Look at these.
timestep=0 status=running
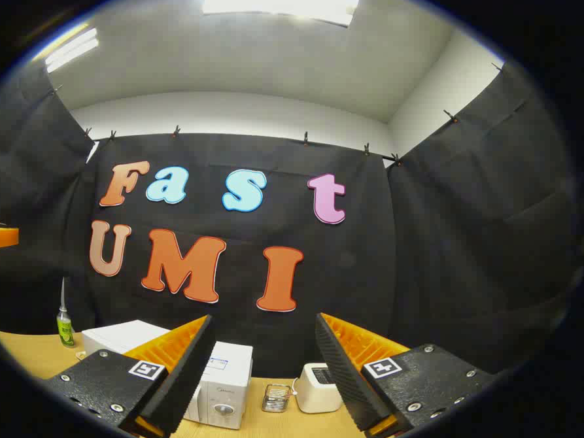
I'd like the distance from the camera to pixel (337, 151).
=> 107.7 cm
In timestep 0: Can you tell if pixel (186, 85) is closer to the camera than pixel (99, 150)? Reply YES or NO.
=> NO
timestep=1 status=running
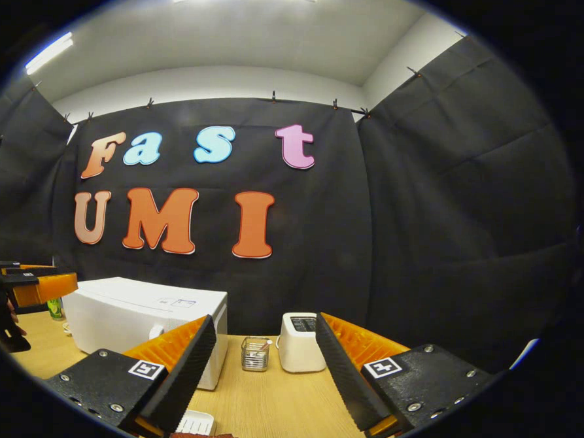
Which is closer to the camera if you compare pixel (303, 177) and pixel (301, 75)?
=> pixel (303, 177)
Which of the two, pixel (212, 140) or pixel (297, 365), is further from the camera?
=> pixel (212, 140)
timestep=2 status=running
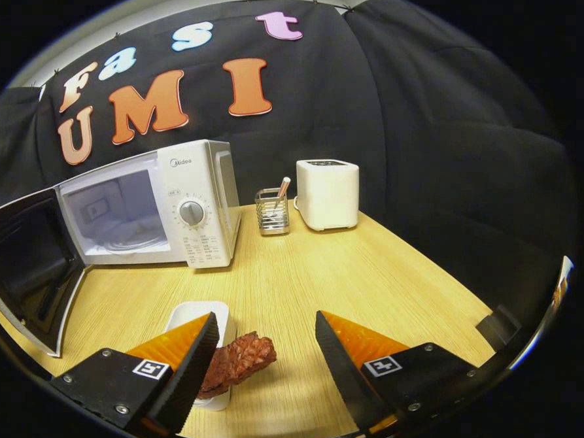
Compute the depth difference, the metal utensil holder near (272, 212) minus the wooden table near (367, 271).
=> 16.1 cm
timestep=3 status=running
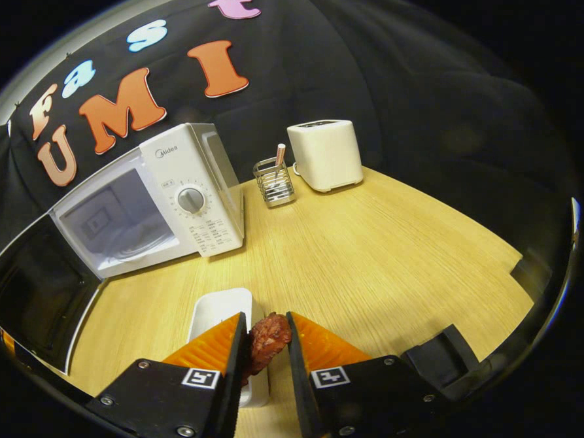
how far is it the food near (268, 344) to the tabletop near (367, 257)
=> 19.2 cm
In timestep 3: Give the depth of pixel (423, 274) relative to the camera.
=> 20.1 cm
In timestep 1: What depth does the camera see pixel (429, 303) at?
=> 52.5 cm
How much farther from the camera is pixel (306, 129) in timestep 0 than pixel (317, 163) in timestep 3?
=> 156.6 cm
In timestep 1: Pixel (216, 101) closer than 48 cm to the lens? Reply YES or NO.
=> NO
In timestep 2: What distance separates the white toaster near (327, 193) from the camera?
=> 41.2 cm
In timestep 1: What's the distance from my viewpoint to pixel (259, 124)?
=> 89.9 cm
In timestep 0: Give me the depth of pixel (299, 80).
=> 179.5 cm
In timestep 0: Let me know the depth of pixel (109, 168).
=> 80.9 cm
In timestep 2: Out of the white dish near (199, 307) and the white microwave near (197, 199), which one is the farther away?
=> the white microwave
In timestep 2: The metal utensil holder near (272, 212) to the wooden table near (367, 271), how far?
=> 25.5 cm
